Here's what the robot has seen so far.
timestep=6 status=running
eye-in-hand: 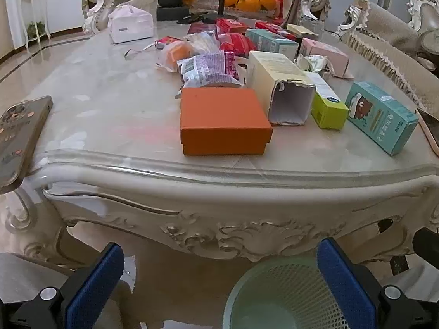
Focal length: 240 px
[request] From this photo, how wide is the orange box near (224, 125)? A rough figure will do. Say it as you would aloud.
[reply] three inches
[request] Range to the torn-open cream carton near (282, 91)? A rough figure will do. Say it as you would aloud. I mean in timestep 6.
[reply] eight inches
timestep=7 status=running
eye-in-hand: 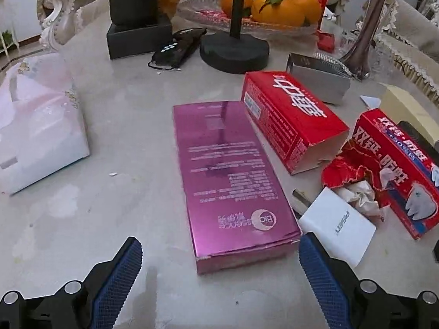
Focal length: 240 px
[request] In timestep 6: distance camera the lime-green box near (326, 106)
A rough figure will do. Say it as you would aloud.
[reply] nine inches
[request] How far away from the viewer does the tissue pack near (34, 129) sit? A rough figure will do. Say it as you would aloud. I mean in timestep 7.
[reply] five inches
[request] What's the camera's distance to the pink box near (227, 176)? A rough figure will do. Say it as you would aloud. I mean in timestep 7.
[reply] five inches
